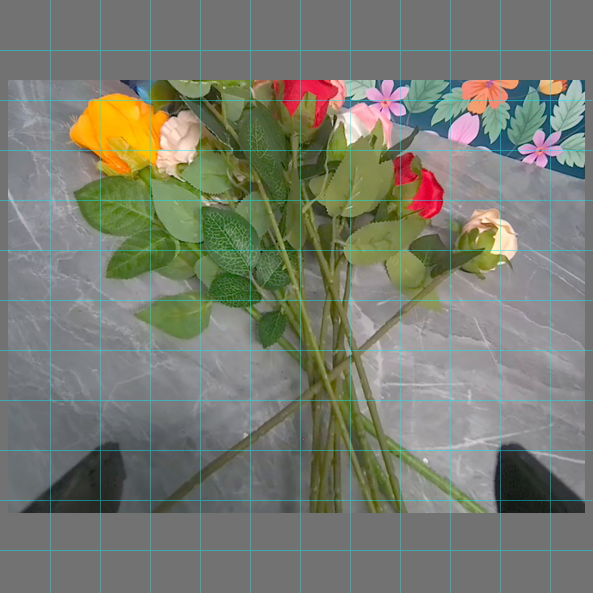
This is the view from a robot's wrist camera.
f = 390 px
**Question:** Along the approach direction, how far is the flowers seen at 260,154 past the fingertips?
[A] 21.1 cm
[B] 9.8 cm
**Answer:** [A] 21.1 cm

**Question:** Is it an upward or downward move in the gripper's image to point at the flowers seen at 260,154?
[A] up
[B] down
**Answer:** [A] up

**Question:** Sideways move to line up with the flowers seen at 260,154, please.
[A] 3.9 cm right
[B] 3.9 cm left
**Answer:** [B] 3.9 cm left

